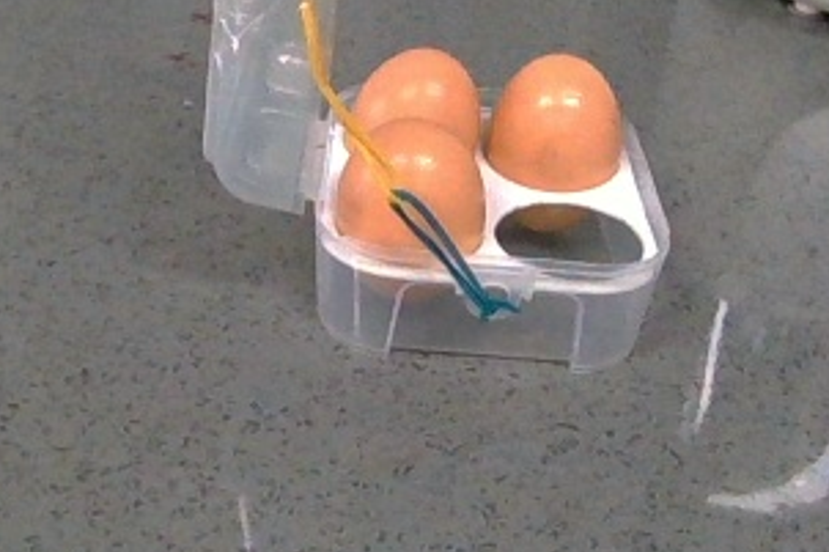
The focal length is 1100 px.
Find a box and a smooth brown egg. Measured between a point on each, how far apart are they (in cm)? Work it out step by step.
Box: pixel (580, 286), depth ≈ 29.5 cm
Smooth brown egg: pixel (421, 83), depth ≈ 33.0 cm
Gap across the image ≈ 7.1 cm
Depth gap = 33.0 − 29.5 = 3.5 cm
Straight-line distance = √(gap across the image² + depth gap²) = √(7.1² + 3.5²) = 7.9 cm
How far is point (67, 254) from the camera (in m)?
0.35
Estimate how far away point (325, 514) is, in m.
0.26
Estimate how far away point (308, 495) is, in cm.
26.8
